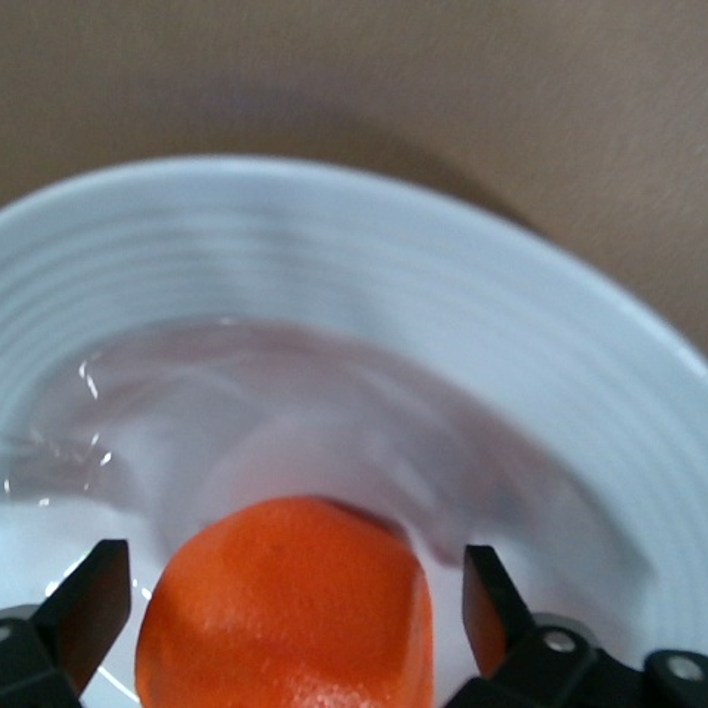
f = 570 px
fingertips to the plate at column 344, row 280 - 9.7 cm.
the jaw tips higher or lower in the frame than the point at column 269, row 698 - Higher.
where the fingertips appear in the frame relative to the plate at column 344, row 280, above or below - Below.
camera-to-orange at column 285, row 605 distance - 12.0 cm.
